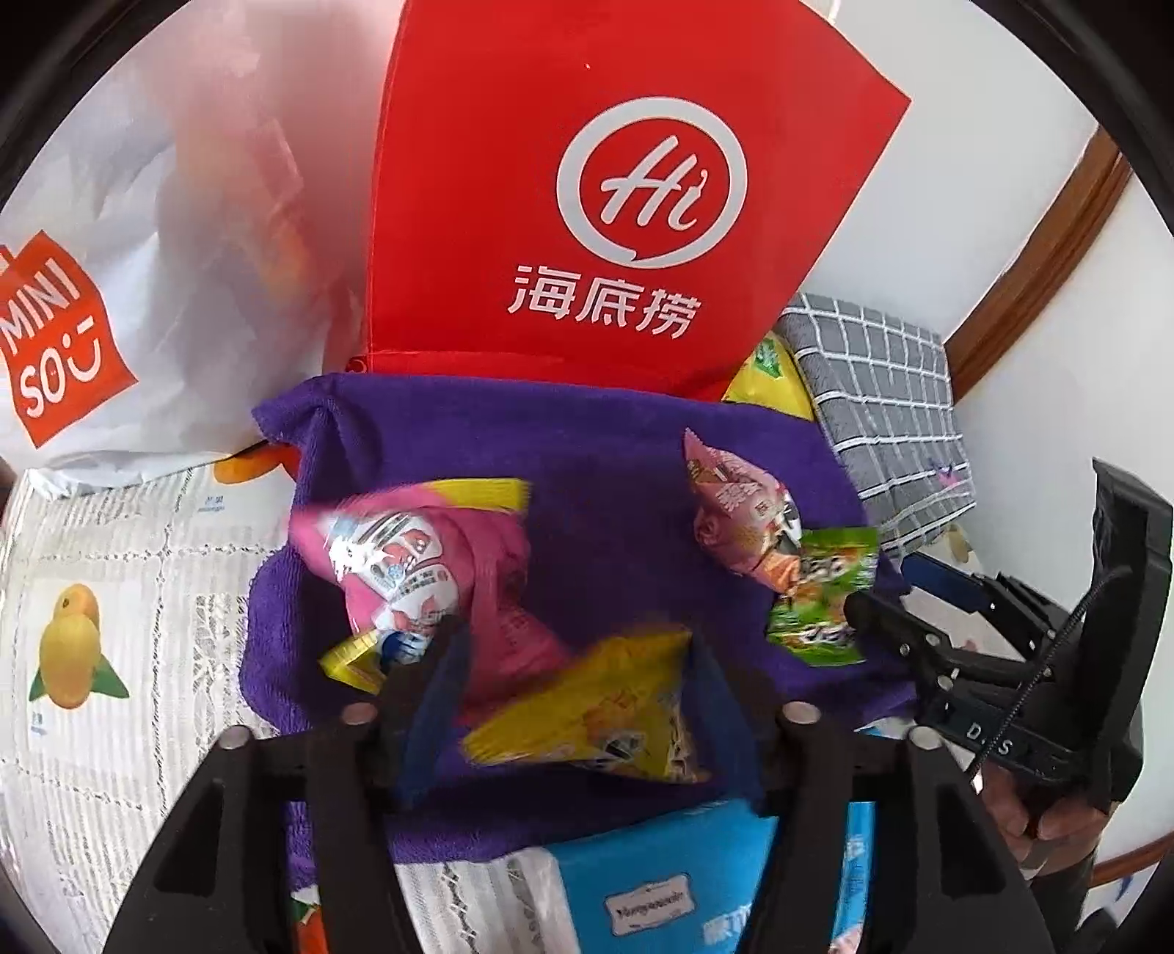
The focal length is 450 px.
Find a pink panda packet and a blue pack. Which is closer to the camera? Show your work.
Pink panda packet: at (734, 507), depth: about 20.8 cm
Blue pack: at (661, 881), depth: about 9.7 cm
Comparison: 9.7 < 20.8
Closer to the camera: blue pack
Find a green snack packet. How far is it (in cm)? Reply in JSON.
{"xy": [822, 602], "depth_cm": 21.0}
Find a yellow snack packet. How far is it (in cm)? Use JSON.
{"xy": [610, 727], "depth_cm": 11.7}
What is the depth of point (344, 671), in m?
0.11
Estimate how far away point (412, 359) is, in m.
0.20
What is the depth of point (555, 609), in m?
0.20
